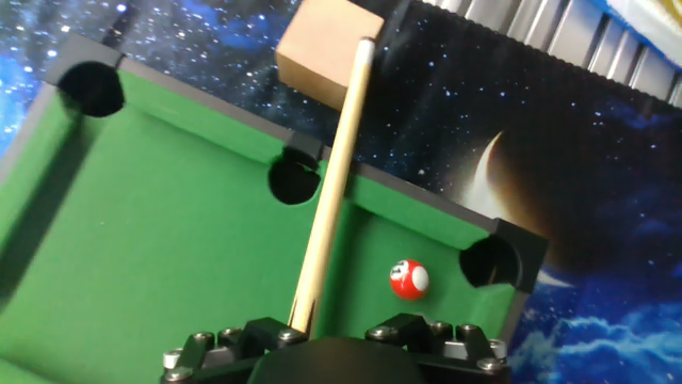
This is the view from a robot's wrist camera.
Operator: Report the depth value at the wooden block. I need it in millimetres. A rough figure will do.
Robot: about 342 mm
Operator: Give your best guess for how wide the pool ball is. I need it in millimetres. A rough figure will do.
Robot: about 24 mm
Operator: Depth estimate for the mini pool table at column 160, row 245, please. I need it in millimetres. A rough figure will do.
Robot: about 317 mm
Operator: how far is the mini pool table from the cue stick at column 333, row 182 in real life
I need it in millimetres. A rough figure will do.
Robot: about 122 mm
